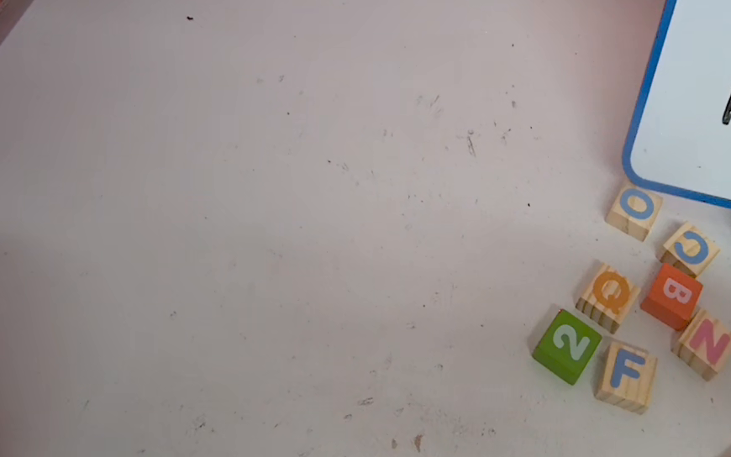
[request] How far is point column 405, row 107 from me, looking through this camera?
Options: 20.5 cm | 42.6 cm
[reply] 42.6 cm
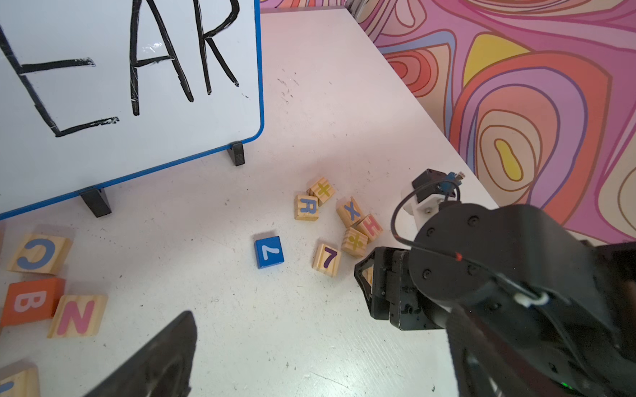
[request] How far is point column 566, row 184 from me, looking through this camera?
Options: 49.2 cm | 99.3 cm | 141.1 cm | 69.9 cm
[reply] 49.2 cm
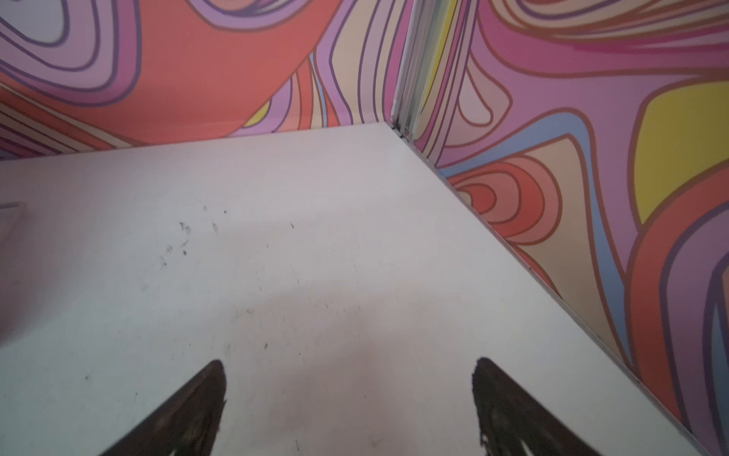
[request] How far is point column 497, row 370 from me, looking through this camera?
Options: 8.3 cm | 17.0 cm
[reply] 8.3 cm
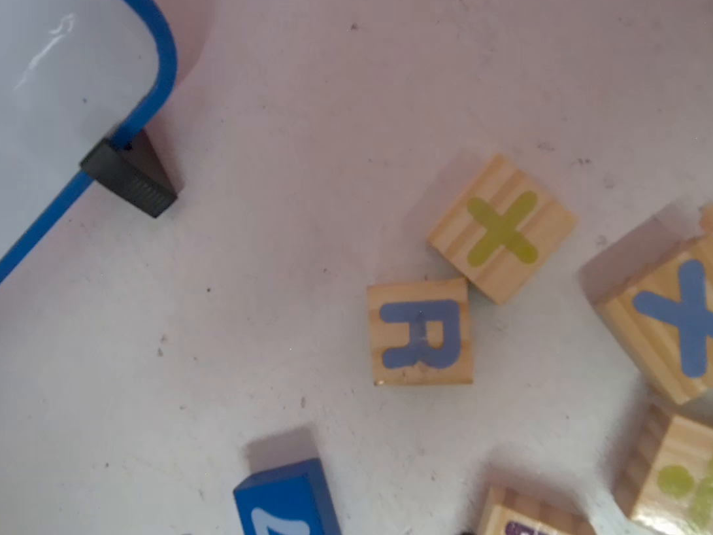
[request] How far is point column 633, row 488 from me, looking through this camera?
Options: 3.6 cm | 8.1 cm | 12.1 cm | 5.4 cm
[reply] 12.1 cm
